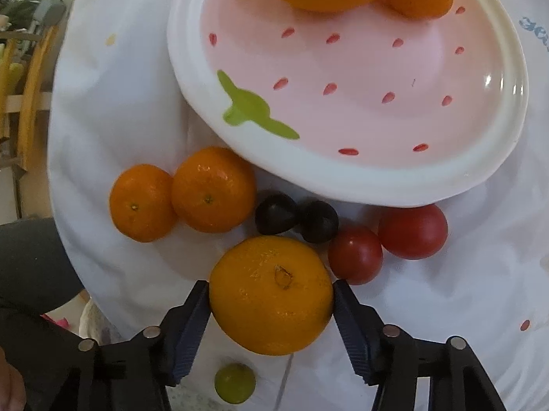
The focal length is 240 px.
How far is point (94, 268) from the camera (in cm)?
16.1
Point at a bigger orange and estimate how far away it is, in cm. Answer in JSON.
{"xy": [271, 290], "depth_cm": 9.4}
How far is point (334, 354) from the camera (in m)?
0.134
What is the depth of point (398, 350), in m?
0.063
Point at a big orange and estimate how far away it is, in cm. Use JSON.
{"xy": [214, 188], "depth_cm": 10.4}
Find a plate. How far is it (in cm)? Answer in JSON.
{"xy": [362, 105], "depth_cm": 10.5}
